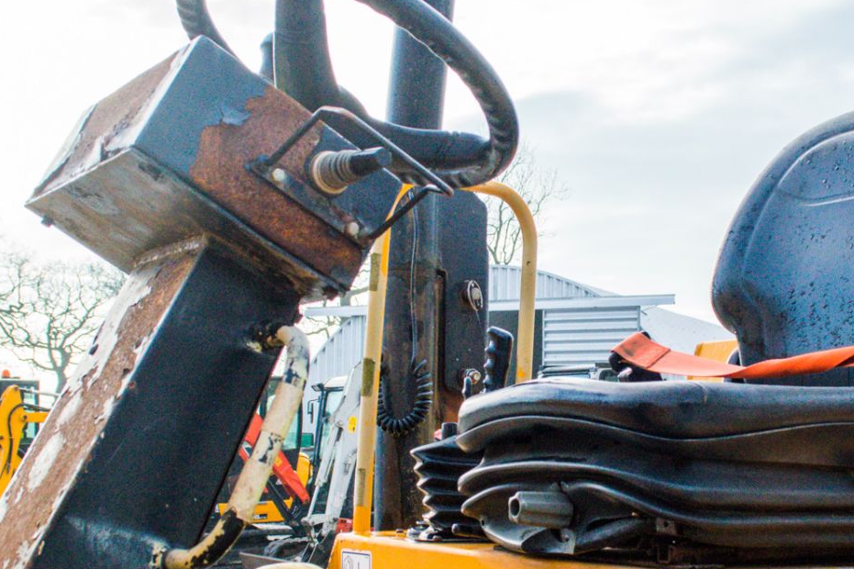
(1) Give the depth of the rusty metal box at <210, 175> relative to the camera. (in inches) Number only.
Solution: 62.3
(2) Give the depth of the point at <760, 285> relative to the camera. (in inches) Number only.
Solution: 99.3
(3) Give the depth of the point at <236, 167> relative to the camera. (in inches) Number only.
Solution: 63.0
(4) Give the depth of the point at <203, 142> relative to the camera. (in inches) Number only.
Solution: 62.3
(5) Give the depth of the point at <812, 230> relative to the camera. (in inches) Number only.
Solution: 97.5
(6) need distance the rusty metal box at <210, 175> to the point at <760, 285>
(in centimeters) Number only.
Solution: 115.5
